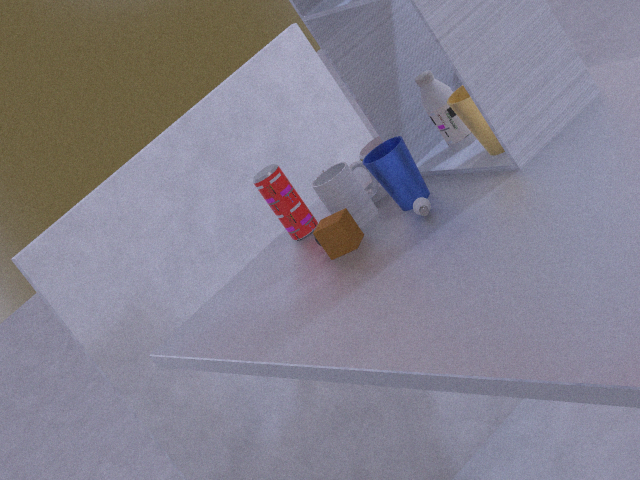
Between the block @ (338, 234) and the mug @ (346, 192), what's the distance?
9 centimeters.
Work out how far the mug @ (346, 192) is from the camera's viewpoint.
233 centimeters.
What's the distance from my viewpoint to the block @ (338, 234)?
227 centimeters.
I want the one farther from the camera, pixel (542, 137) or pixel (516, 274).
Pixel (542, 137).
